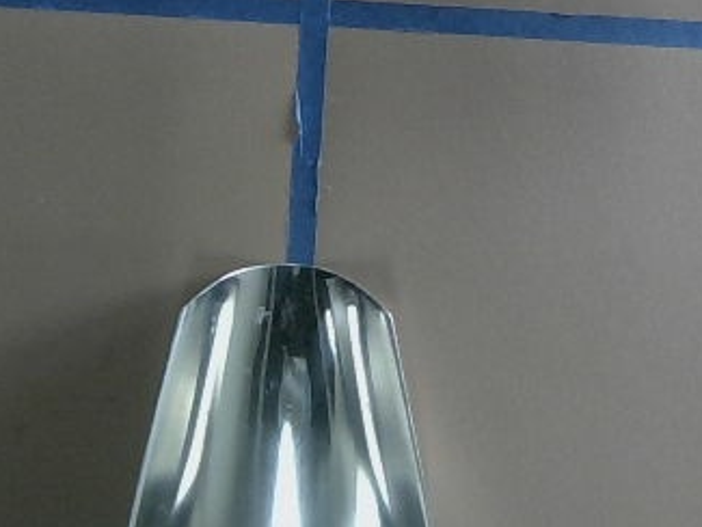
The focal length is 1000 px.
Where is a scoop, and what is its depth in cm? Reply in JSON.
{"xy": [281, 497], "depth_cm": 32.2}
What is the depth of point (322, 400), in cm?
32.9
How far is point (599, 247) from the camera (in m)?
0.355
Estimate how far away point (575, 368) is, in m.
0.354
